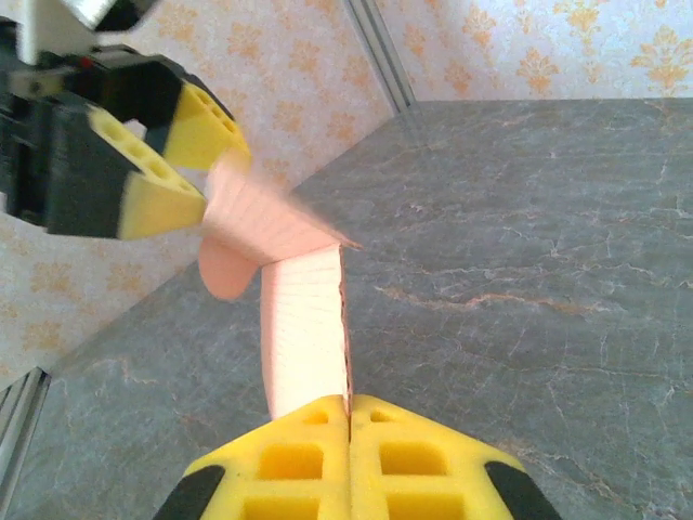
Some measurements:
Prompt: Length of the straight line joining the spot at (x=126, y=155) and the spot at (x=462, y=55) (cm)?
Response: 51.9 centimetres

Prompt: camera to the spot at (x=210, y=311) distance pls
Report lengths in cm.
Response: 50.0 centimetres

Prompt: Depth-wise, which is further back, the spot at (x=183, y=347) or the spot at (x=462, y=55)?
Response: the spot at (x=462, y=55)

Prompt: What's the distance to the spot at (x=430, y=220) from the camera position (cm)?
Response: 42.0 centimetres

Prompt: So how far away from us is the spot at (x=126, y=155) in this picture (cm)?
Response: 18.3 centimetres

